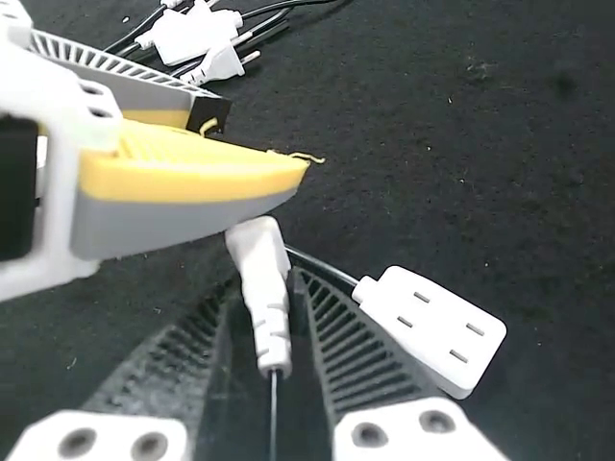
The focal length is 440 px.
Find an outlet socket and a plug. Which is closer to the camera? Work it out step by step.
Outlet socket: at (432, 327), depth ≈ 16.2 cm
Plug: at (258, 254), depth ≈ 12.0 cm
Comparison: 12.0 < 16.2
Closer: plug
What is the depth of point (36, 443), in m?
0.069
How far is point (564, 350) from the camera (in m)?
0.170
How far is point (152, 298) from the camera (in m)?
0.197
